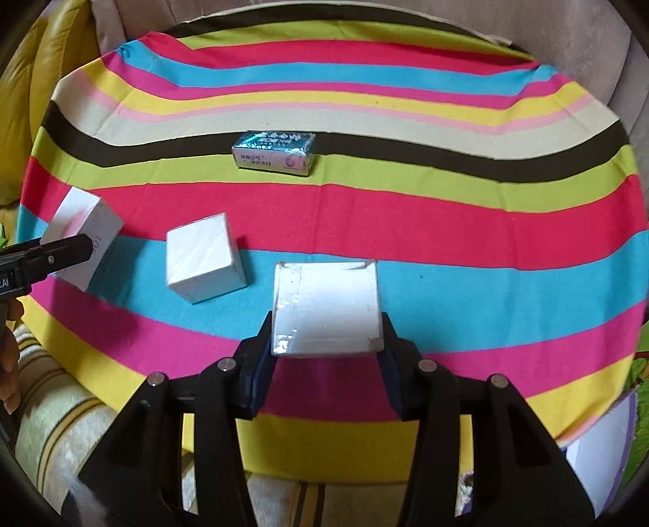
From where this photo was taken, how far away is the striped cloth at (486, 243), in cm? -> 17.8 centimeters
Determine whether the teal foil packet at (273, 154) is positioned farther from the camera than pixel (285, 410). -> Yes
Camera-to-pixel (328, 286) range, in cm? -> 9.8 centimeters
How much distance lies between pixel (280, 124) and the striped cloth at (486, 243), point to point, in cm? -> 24.7 centimeters
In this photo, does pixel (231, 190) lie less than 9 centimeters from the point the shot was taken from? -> No
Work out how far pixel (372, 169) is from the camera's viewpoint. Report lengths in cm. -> 21.6 centimeters
